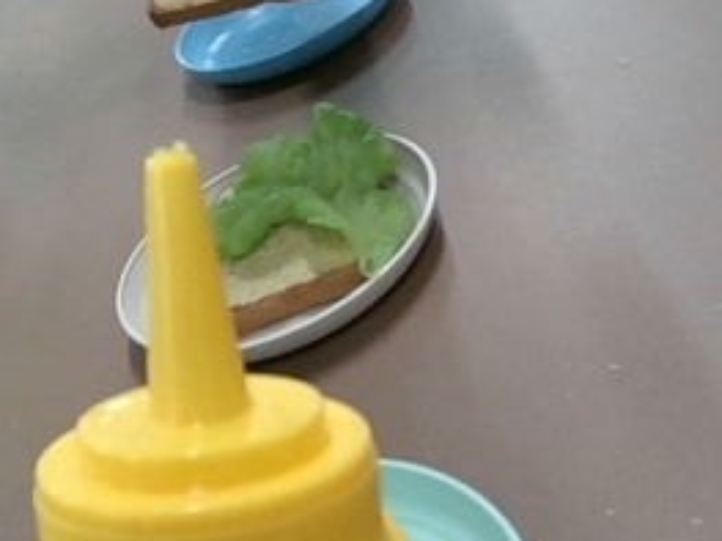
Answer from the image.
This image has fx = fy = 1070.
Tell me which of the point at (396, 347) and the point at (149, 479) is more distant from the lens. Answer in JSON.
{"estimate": "point at (396, 347)"}
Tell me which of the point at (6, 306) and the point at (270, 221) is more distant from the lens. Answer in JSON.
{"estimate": "point at (6, 306)"}
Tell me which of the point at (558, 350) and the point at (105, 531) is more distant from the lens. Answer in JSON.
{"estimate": "point at (558, 350)"}
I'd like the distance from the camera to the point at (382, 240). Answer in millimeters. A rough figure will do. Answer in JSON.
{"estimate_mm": 565}
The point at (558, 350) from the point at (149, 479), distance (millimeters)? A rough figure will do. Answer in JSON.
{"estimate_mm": 403}
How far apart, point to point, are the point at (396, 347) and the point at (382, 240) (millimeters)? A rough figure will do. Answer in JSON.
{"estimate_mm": 61}
